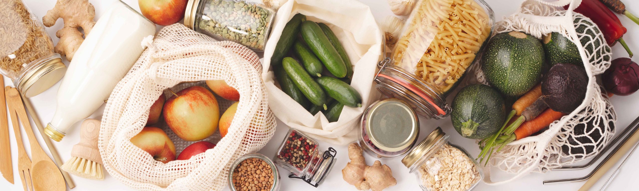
Work out how far the orange carrot at column 538, row 123 is from the camera's viewpoint. Use cm. Answer in JSON.
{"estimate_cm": 52.1}
Does the wooden scrub brush fall at a range of less than 40 cm from the camera? Answer in JSON.
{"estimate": false}
Check: the red apple at column 192, row 113 nearer than 90 cm to camera? Answer in JSON.
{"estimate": true}
Can you tell if the spot at pixel column 583, row 96 is more than 30 cm away from the camera? Answer in JSON.
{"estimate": true}
At what distance from the camera does the spot at pixel column 284, row 99 appear? Use cm. Answer in JSON.
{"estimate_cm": 53.4}
Report the depth value at the spot at pixel column 593, row 3. Use cm. Answer in JSON.
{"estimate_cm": 52.2}
Tell me if the spot at pixel column 350, row 47 is nearer to the camera than 100 cm. Answer in JSON.
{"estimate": true}
